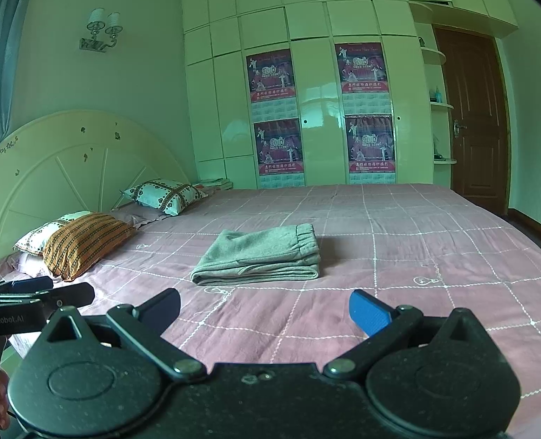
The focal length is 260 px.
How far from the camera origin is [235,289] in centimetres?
55.4

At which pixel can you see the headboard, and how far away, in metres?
(79, 167), 1.140 metres

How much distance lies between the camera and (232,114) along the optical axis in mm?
2171

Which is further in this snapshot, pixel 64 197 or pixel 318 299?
pixel 64 197

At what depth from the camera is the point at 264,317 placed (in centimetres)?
44.0

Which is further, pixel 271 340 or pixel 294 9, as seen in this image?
pixel 294 9

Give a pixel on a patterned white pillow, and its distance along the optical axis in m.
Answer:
(164, 197), 1.263 m

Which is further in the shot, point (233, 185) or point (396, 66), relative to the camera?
point (233, 185)

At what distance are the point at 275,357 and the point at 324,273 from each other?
0.27 metres

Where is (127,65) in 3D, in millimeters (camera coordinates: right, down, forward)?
(-1005, -1110, 1427)

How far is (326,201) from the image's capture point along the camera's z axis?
1163mm

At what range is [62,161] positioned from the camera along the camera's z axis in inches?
40.48

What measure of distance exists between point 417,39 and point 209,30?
1.82m

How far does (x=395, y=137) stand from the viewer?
6.123ft

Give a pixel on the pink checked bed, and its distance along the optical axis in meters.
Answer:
[413,244], 0.628 meters

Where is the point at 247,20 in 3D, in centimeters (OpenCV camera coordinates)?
(-19.0, -176.4, 182.5)

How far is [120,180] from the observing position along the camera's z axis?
1.44m

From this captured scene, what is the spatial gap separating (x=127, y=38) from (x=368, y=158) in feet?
6.89

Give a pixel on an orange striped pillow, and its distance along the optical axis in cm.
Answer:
(86, 244), 74.6 cm

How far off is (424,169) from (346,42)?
121.6 centimetres

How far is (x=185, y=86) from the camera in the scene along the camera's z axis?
2137 millimetres
